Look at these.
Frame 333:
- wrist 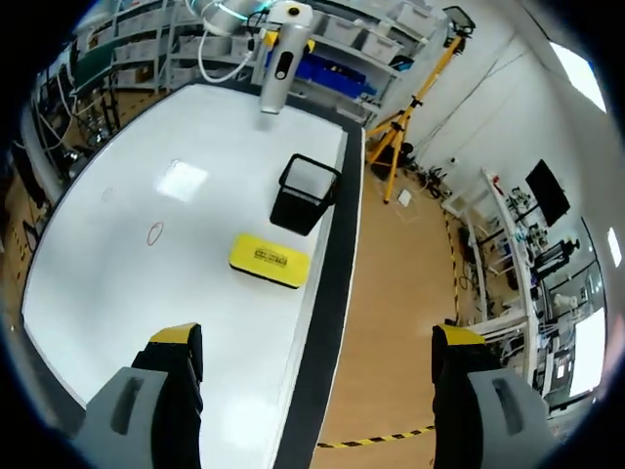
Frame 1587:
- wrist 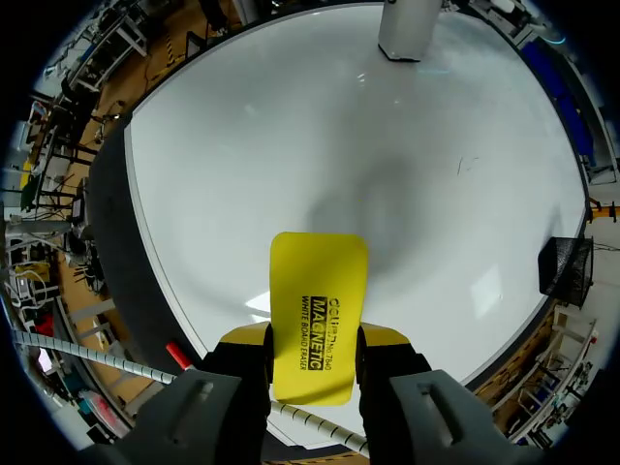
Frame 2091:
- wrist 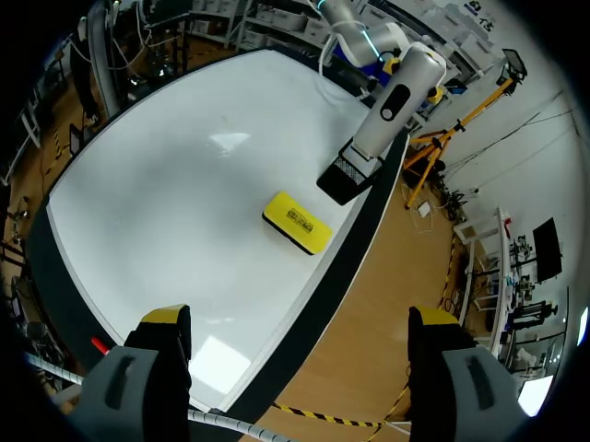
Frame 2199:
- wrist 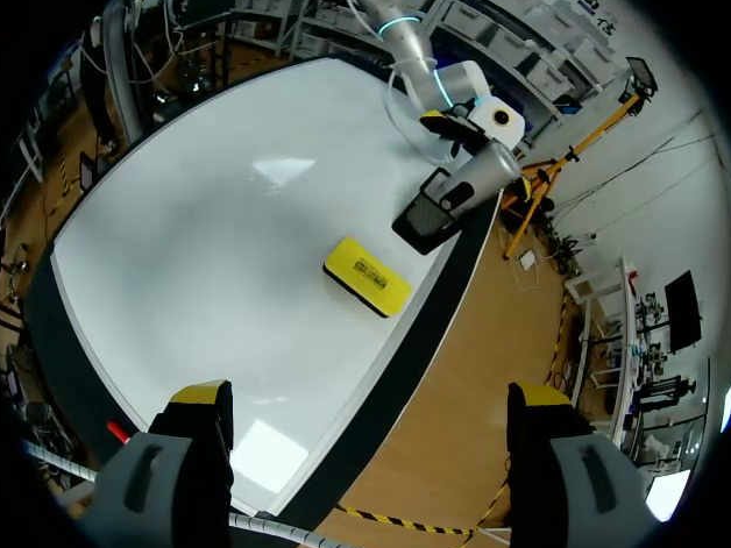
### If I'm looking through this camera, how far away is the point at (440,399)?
1124 millimetres

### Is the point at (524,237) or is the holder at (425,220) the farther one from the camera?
the point at (524,237)

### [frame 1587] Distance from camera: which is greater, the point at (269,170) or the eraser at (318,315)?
the point at (269,170)

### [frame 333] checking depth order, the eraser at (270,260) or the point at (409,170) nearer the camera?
the eraser at (270,260)

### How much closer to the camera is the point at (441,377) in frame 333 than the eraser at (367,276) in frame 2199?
234 millimetres

